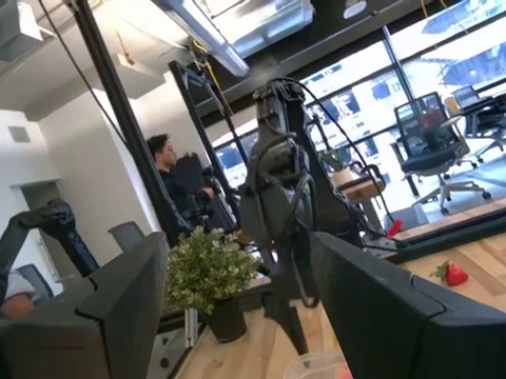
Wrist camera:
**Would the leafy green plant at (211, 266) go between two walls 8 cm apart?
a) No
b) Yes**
a

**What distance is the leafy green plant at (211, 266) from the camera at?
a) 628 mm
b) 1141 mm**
a

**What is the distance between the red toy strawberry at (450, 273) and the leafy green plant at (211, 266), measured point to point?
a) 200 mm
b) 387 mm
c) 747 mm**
b

